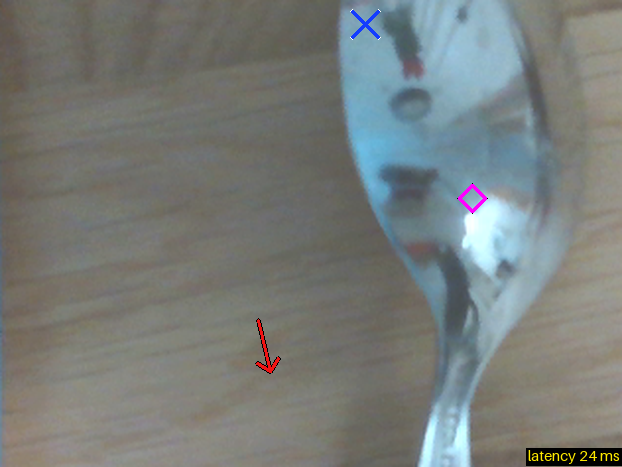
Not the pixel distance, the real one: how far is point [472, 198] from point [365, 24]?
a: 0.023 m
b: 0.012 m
a: 0.023 m

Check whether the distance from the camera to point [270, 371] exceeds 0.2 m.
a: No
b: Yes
a: No

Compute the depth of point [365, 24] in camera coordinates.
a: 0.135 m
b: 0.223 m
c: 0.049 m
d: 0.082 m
a: 0.135 m

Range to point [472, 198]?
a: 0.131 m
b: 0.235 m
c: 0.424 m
a: 0.131 m

